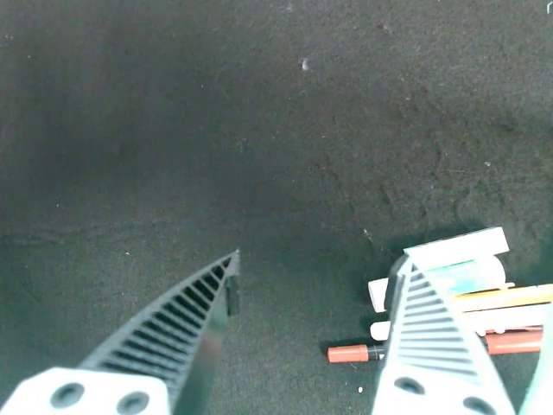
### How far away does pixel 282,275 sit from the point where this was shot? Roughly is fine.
25 cm

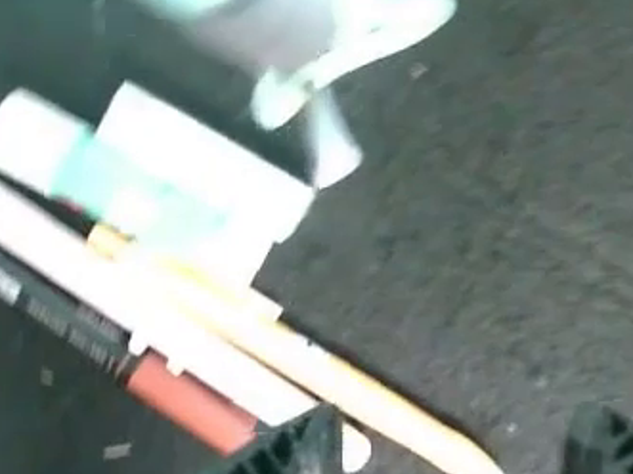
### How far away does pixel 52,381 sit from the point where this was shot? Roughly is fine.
27 cm

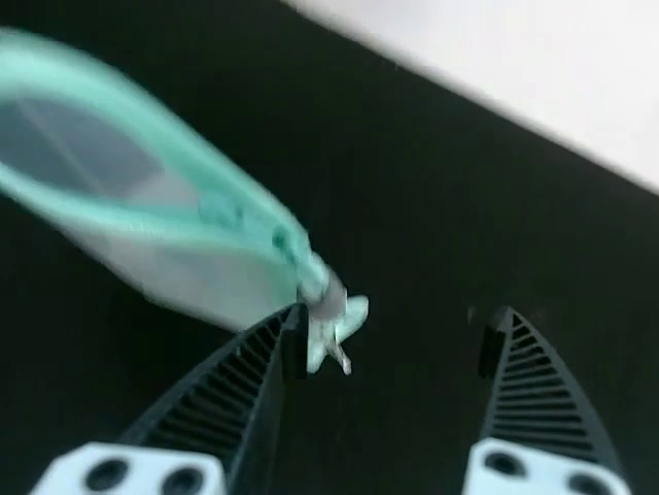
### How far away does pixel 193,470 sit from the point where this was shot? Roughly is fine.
7 cm

